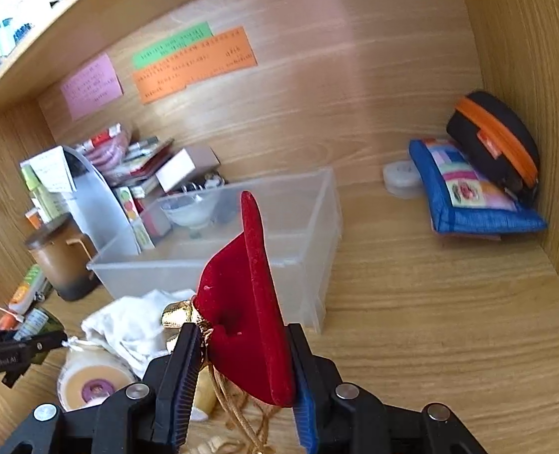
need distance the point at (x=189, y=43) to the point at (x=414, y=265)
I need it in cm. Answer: approximately 42.2 cm
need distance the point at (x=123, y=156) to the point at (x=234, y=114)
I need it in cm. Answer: approximately 18.5 cm
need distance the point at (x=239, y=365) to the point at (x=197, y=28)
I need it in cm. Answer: approximately 45.3 cm
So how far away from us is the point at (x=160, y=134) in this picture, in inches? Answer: approximately 19.3 in
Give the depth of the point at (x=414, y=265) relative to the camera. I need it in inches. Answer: approximately 11.2 in
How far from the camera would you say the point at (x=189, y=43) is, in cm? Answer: approximately 39.2 cm
